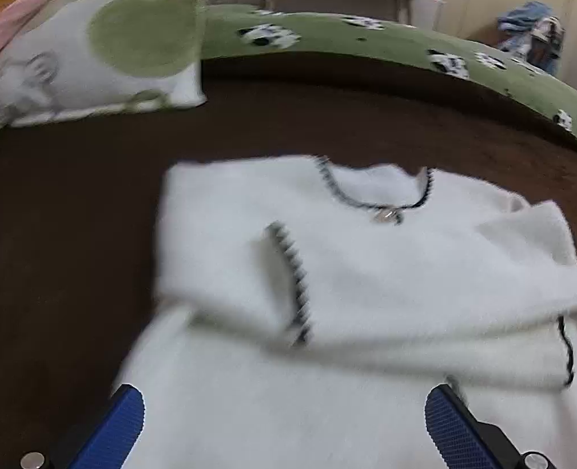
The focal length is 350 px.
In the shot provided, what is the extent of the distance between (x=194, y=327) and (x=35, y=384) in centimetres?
14.5

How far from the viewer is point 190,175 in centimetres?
36.8

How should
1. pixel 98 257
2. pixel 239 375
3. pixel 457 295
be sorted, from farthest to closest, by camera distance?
pixel 98 257, pixel 457 295, pixel 239 375

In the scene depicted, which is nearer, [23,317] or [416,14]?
[23,317]

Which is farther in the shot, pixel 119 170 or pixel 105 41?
pixel 105 41

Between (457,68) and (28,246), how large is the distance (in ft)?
2.823

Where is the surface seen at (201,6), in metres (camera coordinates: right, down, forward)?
(-0.176, -0.495, 0.618)

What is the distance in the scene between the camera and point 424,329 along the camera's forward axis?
0.823ft

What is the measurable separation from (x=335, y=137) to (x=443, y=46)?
0.471 m

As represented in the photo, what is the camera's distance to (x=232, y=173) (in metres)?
0.404

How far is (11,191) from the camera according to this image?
0.399m

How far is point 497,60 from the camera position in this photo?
75.6 centimetres

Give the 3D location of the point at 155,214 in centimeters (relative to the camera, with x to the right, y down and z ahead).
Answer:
(-14.6, -2.5, 37.2)

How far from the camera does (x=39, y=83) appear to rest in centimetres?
53.8

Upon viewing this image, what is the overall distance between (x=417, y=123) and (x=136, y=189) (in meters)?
0.523

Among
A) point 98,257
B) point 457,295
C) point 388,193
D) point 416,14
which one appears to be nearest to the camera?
point 457,295

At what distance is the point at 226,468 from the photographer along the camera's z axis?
17.7 centimetres

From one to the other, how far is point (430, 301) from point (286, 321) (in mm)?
122

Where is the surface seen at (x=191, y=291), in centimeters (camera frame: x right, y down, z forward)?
(-7.2, 4.2, 25.3)

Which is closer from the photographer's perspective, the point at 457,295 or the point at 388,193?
the point at 457,295

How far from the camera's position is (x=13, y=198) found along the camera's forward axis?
38.7 cm

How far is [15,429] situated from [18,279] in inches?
6.64

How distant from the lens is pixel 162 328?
237 mm
